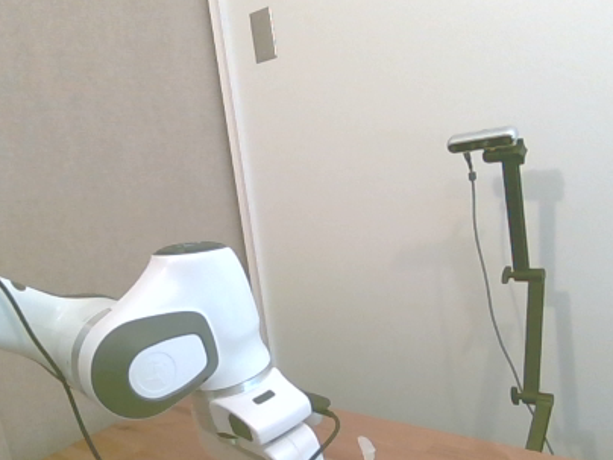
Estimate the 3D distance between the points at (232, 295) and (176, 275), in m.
0.054
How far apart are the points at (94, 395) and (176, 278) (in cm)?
11.8
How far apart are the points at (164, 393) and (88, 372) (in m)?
0.063
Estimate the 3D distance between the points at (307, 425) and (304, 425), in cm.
0.3
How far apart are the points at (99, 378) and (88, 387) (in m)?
0.021
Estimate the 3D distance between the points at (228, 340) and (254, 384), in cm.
5.2
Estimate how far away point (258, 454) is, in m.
0.576
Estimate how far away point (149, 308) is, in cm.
49.9
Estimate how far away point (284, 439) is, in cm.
53.6
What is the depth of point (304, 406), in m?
0.544
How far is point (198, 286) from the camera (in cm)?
51.8
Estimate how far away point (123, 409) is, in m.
0.486
